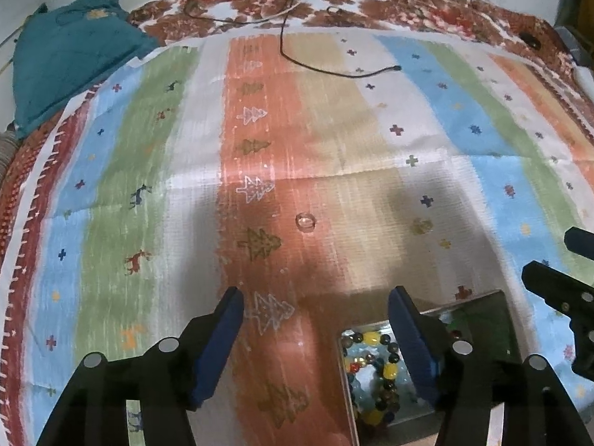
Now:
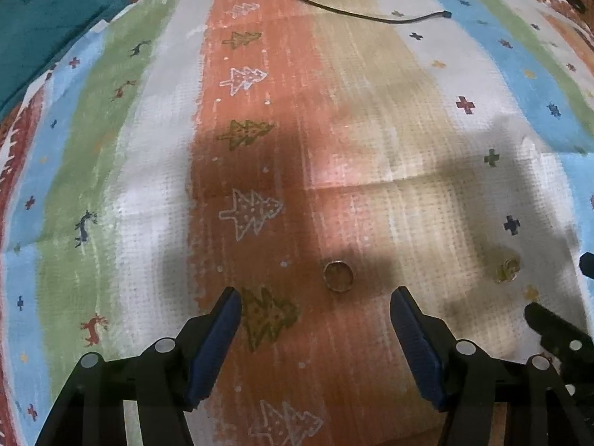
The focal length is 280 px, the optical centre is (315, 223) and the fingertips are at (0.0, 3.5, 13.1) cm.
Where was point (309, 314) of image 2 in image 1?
[288, 243]
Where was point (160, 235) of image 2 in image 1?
[197, 200]
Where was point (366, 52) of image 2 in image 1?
[332, 99]
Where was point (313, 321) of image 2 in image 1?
[290, 249]
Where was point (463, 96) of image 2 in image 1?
[396, 124]
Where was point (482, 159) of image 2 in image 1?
[404, 161]
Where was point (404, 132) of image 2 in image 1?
[351, 147]
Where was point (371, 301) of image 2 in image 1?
[326, 238]
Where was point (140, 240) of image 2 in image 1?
[183, 202]
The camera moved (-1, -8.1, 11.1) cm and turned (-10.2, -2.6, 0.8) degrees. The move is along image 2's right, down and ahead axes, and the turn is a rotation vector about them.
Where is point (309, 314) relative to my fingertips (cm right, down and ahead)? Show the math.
In image 1: (288, 243)
Lens distortion: small
With the camera's turn undone = (288, 243) rotated by (10.2, 2.6, -0.8) degrees = (301, 193)
Disparity in y = 193 − 314 = -121 px
Pixels from centre = 193 − 223 = -30 px
Depth = (focal length × move down − pixels from centre × move ahead) / disparity = (280 × (-8.1) − (-30) × 11.1) / (-121) = (-2268 − (-333)) / (-121) = -1935 / (-121) = 16.0 cm
Right of the camera ≈ -0.3 cm
Down from the camera ≈ 5.4 cm
From the fingertips = (right, down, depth) − fingertips = (-0.3, 5.4, 16.0) − (0.0, 3.5, 13.1) = (-0.3, 1.9, 2.9) cm
Between the fingers? no
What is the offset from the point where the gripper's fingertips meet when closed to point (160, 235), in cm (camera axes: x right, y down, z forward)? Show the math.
In image 1: (197, 200)
Lens distortion: large, but it has little effect on this depth
With the camera's turn undone = (197, 200) rotated by (10.2, 2.6, -0.8) degrees = (208, 151)
Disparity in y = 151 − 235 = -84 px
Pixels from centre = 151 − 223 = -72 px
Depth = (focal length × move down − pixels from centre × move ahead) / disparity = (280 × (-8.1) − (-72) × 11.1) / (-84) = (-2268 − (-799.2)) / (-84) = -1468.8 / (-84) = 17.5 cm
Right of the camera ≈ -10.8 cm
Down from the camera ≈ 0.8 cm
From the fingertips = (right, down, depth) − fingertips = (-10.8, 0.8, 17.5) − (0.0, 3.5, 13.1) = (-10.8, -2.7, 4.4) cm
Between the fingers? no
